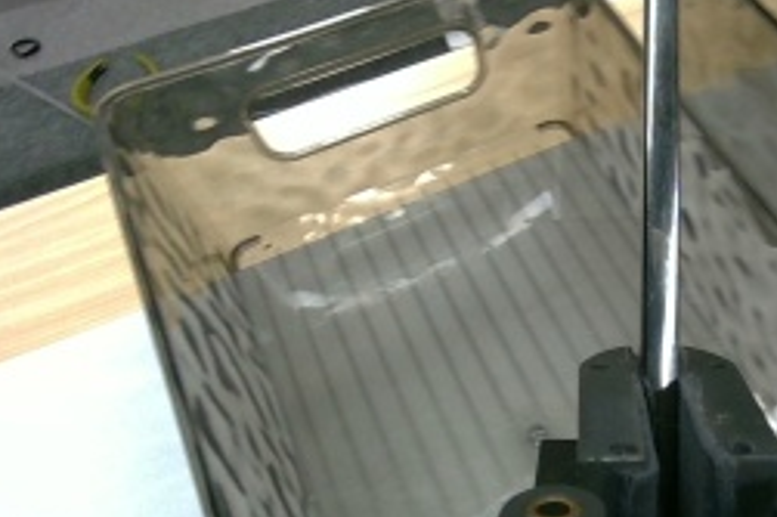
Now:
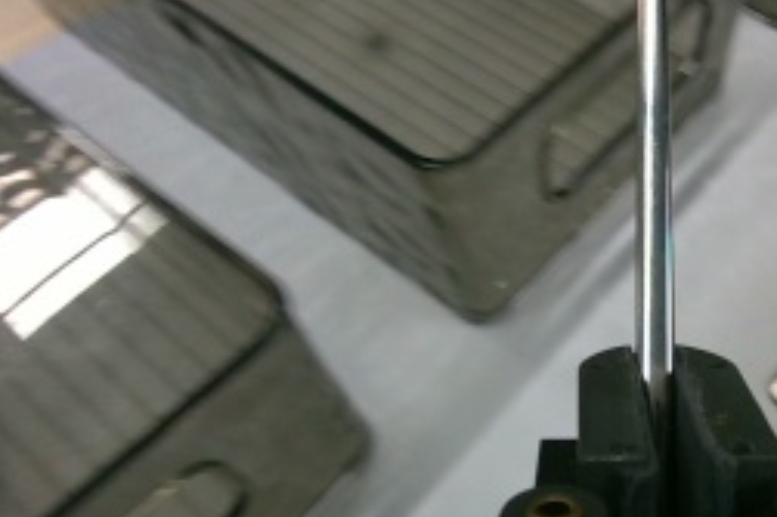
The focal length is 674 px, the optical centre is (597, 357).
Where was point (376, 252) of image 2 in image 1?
out of view
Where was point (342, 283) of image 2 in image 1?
out of view
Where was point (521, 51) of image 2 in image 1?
out of view
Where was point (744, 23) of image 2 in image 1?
out of view
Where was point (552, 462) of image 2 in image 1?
on the gripper
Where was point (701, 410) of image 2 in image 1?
on the gripper
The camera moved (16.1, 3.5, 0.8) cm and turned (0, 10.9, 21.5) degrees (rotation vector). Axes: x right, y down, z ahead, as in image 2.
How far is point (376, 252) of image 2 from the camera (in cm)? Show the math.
In image 1: out of view, so can't triangulate
Estimated depth ~ 23.1 cm
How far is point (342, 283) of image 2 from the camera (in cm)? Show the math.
In image 1: out of view, so can't triangulate
Estimated depth ~ 23.0 cm
